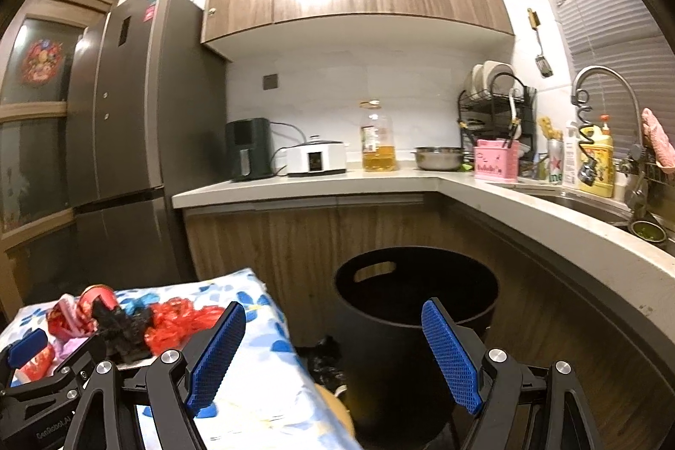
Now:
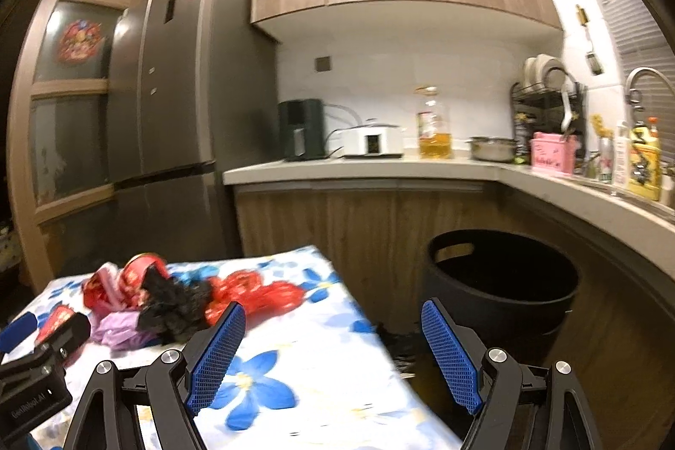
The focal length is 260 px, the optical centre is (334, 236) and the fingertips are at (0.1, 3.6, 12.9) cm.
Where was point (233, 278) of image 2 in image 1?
[167, 305]
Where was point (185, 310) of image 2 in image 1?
[127, 335]
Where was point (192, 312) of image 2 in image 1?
[134, 336]
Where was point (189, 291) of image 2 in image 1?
[130, 319]
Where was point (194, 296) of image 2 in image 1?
[134, 323]
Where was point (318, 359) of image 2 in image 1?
[238, 376]
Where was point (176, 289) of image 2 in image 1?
[119, 318]
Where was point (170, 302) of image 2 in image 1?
[116, 328]
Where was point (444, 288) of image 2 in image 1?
[344, 313]
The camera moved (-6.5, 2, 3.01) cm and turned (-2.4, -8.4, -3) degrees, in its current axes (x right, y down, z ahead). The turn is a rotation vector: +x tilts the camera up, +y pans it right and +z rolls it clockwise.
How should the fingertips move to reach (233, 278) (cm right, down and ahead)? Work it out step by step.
Same point in image 1: (167, 305)
Lens distortion: too large to triangulate
Depth ~ 30.6 cm
Right of the camera ~ -12.7 cm
Down from the camera ~ 5.3 cm
From the fingertips = (right, down, depth) - fingertips = (-12.7, 5.3, 30.6) - (0.1, 3.6, 12.9) = (-12.8, 1.7, 17.7) cm
If I closed now, would that point be between the fingertips? no
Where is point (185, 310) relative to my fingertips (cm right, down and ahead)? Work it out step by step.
Same point in image 1: (127, 335)
Lens distortion: too large to triangulate
Depth ~ 23.6 cm
Right of the camera ~ -15.9 cm
Down from the camera ~ 7.9 cm
From the fingertips = (right, down, depth) - fingertips = (-15.9, 7.9, 23.6) - (0.1, 3.6, 12.9) = (-16.0, 4.3, 10.7) cm
If I closed now, would that point be between the fingertips? no
